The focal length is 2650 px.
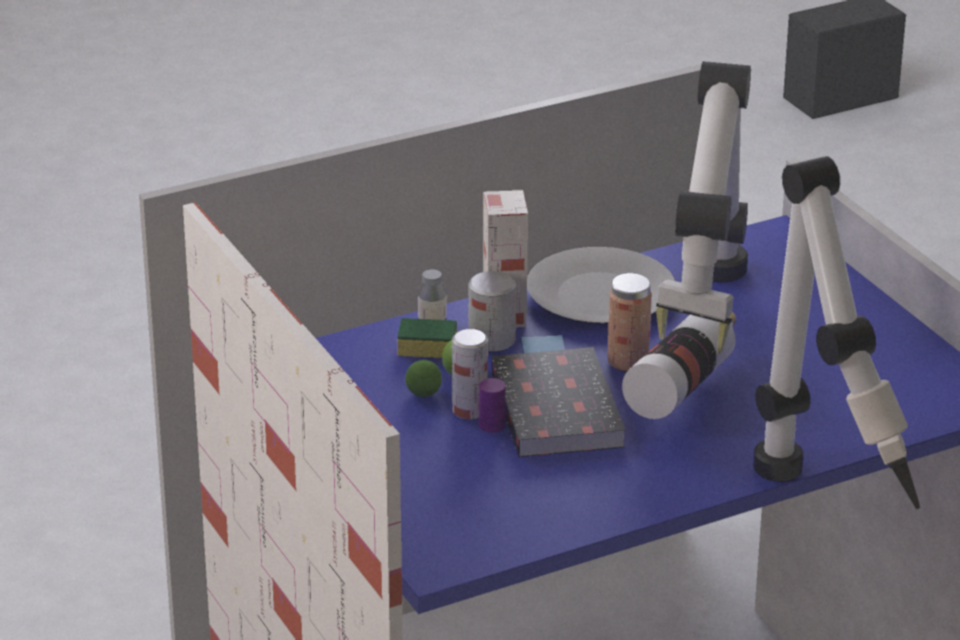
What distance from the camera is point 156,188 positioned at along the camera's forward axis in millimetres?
6453

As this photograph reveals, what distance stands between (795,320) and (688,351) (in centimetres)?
26.7

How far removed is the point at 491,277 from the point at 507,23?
3196 millimetres

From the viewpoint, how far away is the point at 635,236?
483.6cm

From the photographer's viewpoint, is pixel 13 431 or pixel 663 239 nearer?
pixel 663 239

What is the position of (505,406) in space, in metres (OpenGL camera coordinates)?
(0.038, -0.130, -3.984)

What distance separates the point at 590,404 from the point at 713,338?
0.21 m

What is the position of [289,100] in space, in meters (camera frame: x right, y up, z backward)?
(-0.493, 0.569, -6.864)

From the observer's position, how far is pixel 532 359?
410.4 cm

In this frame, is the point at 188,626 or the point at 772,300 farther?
the point at 188,626

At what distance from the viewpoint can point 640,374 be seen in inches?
153.99

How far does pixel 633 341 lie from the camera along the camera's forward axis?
409.8 cm

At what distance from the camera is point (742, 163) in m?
6.57

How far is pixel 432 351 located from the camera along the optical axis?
13.646ft

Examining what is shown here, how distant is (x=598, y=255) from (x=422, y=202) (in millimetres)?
351

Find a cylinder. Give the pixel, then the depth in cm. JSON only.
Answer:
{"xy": [492, 405], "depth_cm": 396.0}

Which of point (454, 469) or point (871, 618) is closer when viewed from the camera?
point (454, 469)

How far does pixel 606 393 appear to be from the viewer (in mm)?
4021

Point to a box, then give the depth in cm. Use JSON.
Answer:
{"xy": [507, 242], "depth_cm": 416.2}
